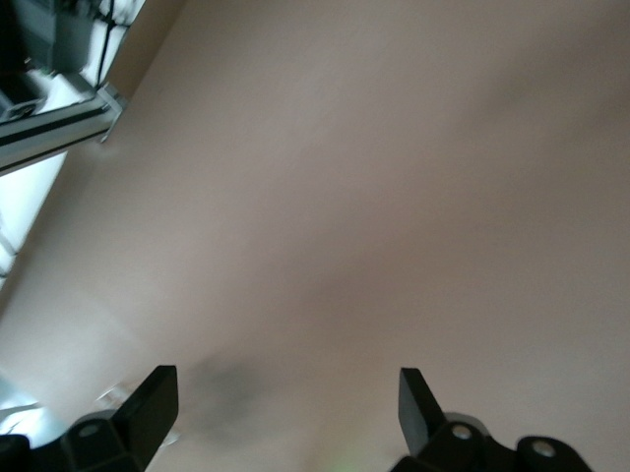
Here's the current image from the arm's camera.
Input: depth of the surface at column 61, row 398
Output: 47.1 inches
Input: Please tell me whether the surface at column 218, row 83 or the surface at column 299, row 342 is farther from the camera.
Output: The surface at column 299, row 342
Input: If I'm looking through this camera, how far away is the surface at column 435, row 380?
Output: 23.7 inches
